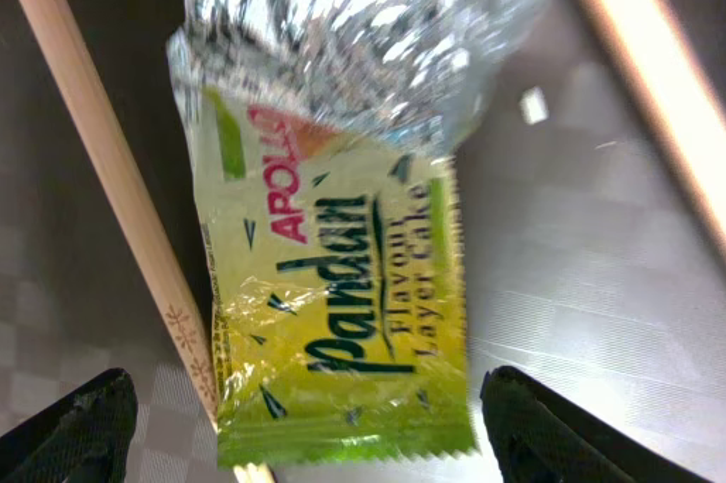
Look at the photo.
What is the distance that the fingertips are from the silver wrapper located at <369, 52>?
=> 68 millimeters
